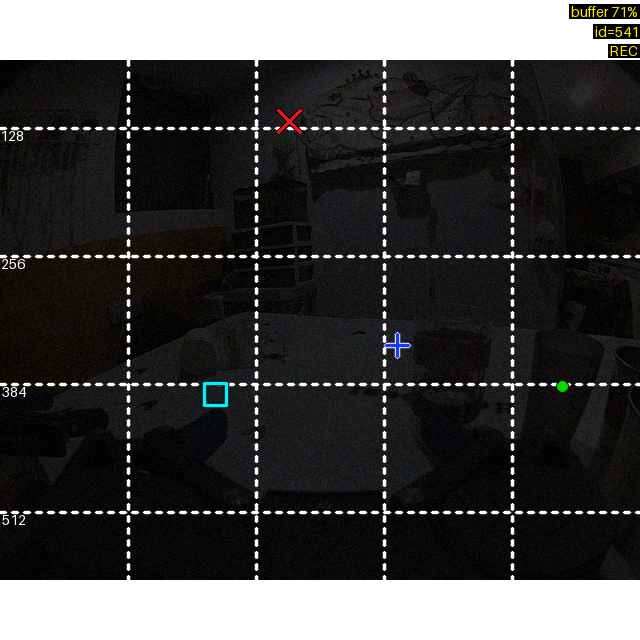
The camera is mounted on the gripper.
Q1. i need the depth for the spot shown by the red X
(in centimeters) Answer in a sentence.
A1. The camera is 114.1 cm from the spot shown by the red X.

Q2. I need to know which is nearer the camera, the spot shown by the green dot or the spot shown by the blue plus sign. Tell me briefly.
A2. The spot shown by the green dot, it seems.

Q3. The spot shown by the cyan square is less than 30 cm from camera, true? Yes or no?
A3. no

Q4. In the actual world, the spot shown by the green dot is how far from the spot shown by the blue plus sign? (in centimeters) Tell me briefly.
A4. Approximately 34.3 cm.

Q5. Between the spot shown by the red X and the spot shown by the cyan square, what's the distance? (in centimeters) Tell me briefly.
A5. Looks like 134.2 cm.

